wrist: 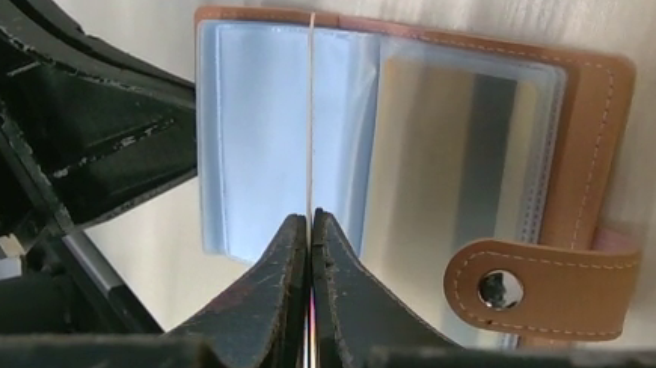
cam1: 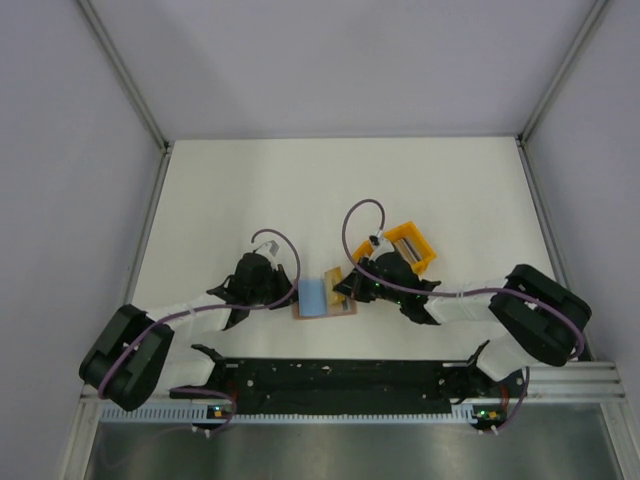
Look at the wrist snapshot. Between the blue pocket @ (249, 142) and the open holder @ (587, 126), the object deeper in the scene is the blue pocket.
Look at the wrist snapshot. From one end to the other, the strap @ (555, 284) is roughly 4.2cm.
